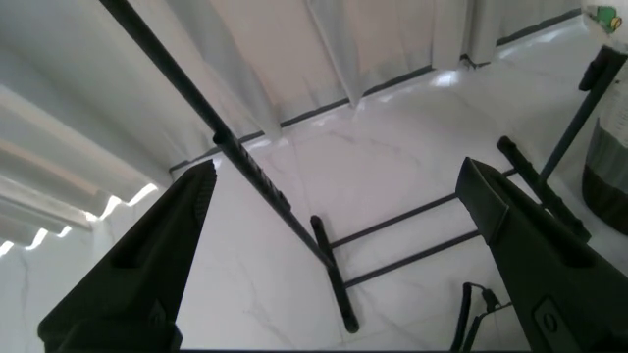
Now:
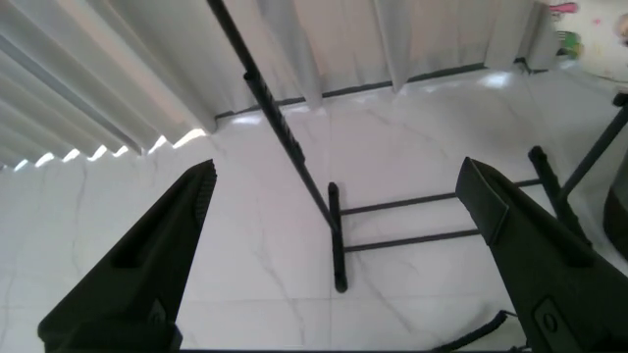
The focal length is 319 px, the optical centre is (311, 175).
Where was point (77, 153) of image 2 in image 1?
[10, 245]
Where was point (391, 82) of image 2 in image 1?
[347, 99]
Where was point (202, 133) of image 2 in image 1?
[158, 188]
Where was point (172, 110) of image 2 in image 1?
[118, 173]
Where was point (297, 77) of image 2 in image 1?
[251, 112]
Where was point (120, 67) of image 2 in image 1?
[47, 139]
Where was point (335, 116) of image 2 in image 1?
[298, 144]
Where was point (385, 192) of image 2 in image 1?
[370, 213]
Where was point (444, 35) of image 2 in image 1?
[389, 45]
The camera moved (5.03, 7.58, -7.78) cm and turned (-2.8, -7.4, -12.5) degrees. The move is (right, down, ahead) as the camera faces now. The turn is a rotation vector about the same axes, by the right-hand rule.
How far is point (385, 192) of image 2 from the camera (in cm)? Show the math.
Same point in image 1: (370, 213)
Lens distortion: small
Corrected for the turn = (370, 213) rotated by (2.8, 7.4, 12.5) degrees = (405, 215)
Shift in y = 215 - 192 = 23 px
Pixels from centre = 215 - 175 = 40 px
Depth = (focal length × move down - pixels from centre × move ahead) / shift = (319 × 7.58 - 40 × (-7.78)) / 23 = (2418.02 - (-311.2)) / 23 = 2729.22 / 23 = 118.7 cm
